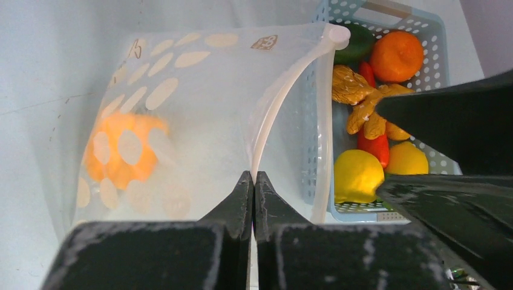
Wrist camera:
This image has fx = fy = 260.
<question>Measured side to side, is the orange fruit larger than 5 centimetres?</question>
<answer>Yes.</answer>
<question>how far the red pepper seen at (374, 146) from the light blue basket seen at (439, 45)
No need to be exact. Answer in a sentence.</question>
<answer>I get 19 centimetres.</answer>
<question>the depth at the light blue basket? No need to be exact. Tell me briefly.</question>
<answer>Roughly 39 centimetres from the viewpoint.</answer>
